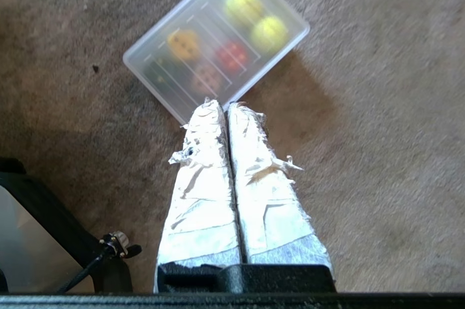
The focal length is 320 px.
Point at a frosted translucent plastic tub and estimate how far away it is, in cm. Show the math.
Position in the image: (228, 33)
Edges: (178, 3), (254, 84)
Apparent span = √((254 − 178)² + (84 − 3)²) = 111 px
Actual span ≈ 17.9 cm
Distance from the camera = focal length × actual span / apparent span = 320 × 17.9 / 111 = 51.6 cm
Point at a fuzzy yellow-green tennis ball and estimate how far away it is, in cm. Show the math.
Position in the image: (269, 36)
Edges: (256, 49), (283, 22)
Apparent span = √((283 − 256)² + (49 − 22)²) = 38 px
Actual span ≈ 6.2 cm
Distance from the camera = focal length × actual span / apparent span = 320 × 6.2 / 38 = 52.2 cm
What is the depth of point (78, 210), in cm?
57.9
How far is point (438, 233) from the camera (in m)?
0.598
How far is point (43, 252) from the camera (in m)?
0.341
